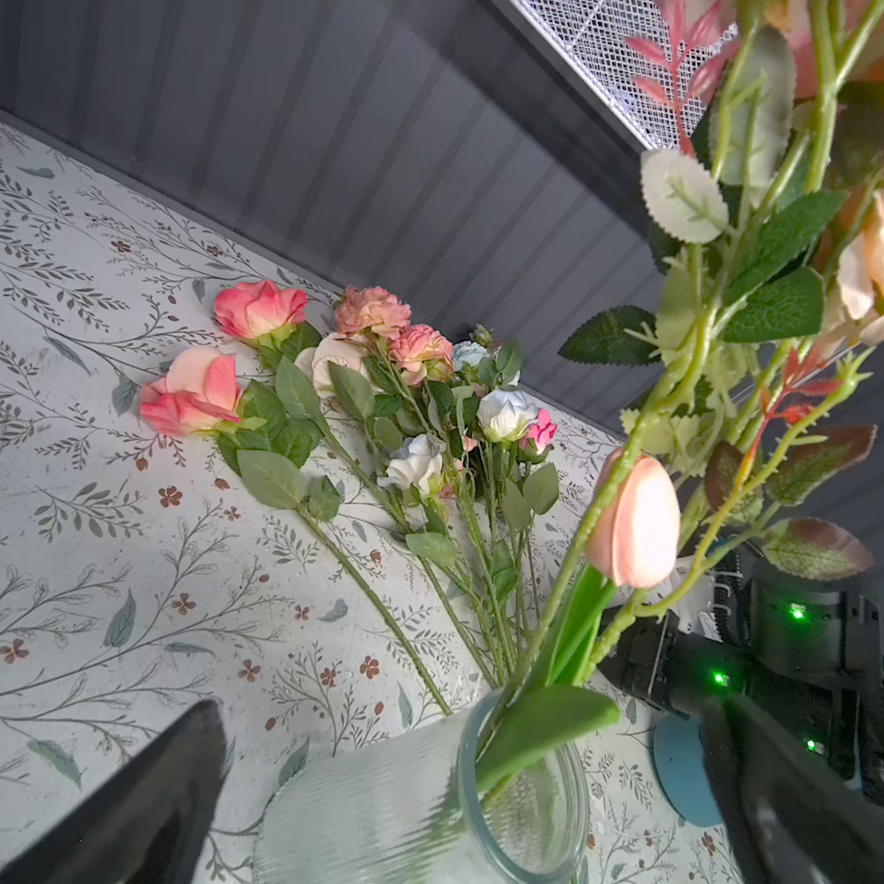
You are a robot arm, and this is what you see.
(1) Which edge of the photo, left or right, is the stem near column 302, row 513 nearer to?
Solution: Left.
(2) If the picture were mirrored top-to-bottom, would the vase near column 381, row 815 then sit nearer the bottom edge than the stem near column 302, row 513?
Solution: No.
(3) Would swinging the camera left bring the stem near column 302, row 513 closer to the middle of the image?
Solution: Yes.
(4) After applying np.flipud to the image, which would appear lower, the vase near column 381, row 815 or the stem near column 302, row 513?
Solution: The stem.
